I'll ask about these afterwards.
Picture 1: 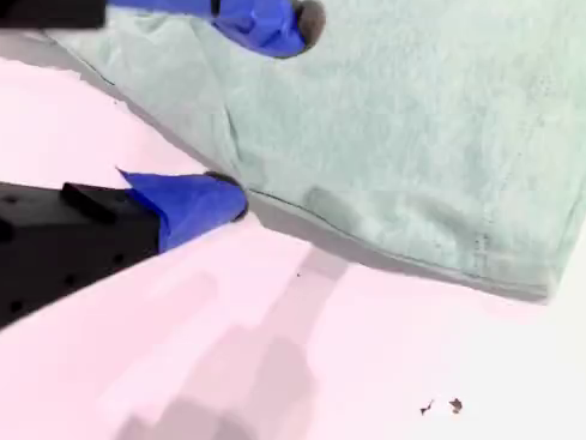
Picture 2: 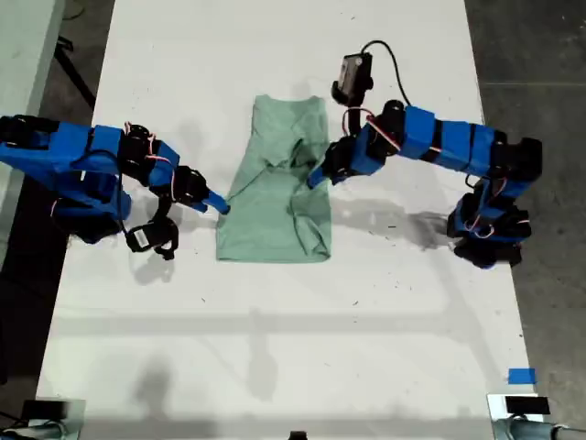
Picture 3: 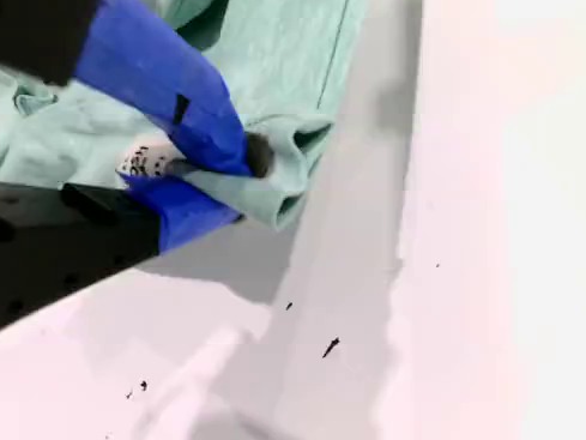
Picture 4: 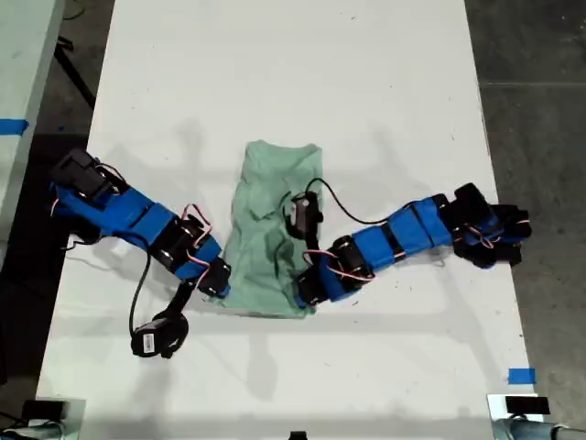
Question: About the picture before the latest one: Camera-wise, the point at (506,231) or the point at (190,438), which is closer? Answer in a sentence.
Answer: Looking at the point at (506,231) and the point at (190,438), the camera sits closer to the point at (506,231).

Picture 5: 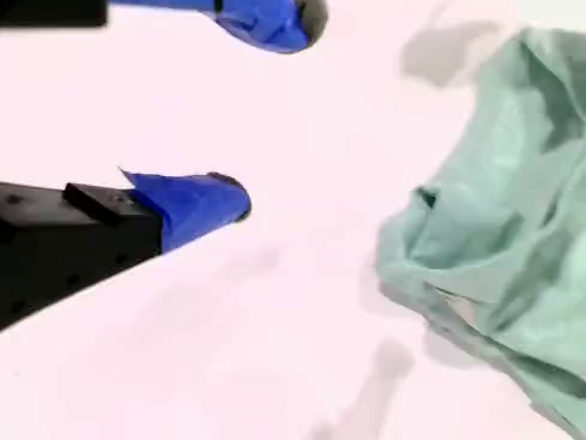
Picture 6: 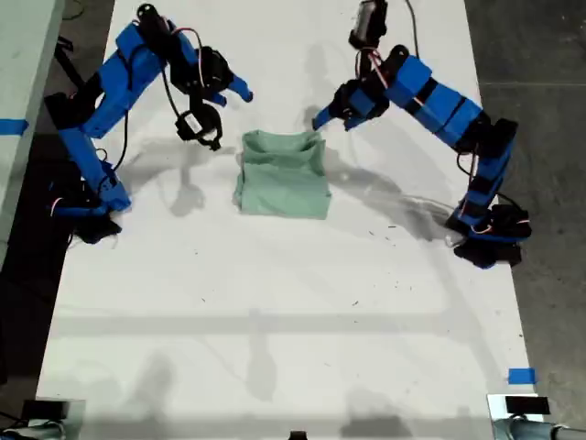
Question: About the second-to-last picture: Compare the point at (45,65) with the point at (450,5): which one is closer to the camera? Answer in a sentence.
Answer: Between the point at (45,65) and the point at (450,5), the one that comes first in depth is the point at (450,5).

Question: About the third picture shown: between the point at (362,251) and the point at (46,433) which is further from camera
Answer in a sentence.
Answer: Of the point at (362,251) and the point at (46,433), the one sitting further away is the point at (46,433).

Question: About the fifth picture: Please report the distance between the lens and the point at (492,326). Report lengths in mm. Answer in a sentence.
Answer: Seen from the camera, the point at (492,326) lies at a depth of 169 mm.

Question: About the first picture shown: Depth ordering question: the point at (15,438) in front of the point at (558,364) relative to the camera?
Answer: No

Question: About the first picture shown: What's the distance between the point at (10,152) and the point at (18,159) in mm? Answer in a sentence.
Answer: The point at (18,159) lies at a distance from the point at (10,152) of about 7 mm.

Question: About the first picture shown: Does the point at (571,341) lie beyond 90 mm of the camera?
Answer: Yes

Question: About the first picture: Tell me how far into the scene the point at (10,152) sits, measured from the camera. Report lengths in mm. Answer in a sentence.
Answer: Looking through the camera, the point at (10,152) is about 230 mm away.

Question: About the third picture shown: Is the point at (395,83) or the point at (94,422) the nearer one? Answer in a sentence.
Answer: Of the point at (395,83) and the point at (94,422), the shallower in depth is the point at (395,83).

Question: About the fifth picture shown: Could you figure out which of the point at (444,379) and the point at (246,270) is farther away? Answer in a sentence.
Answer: Between the point at (444,379) and the point at (246,270), the more distant from the lens is the point at (246,270).

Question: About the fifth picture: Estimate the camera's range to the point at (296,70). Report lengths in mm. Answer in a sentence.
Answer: Along the camera's viewing axis, the point at (296,70) is 262 mm out.

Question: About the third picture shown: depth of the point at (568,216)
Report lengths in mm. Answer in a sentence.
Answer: The picture puts the point at (568,216) at a depth of 123 mm.

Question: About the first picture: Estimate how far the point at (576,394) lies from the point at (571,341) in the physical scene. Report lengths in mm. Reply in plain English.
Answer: Straight-line distance, the point at (571,341) to the point at (576,394): 13 mm.

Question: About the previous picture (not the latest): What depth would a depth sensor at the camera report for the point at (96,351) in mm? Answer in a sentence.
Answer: The distance between the lens and the point at (96,351) is 309 mm.

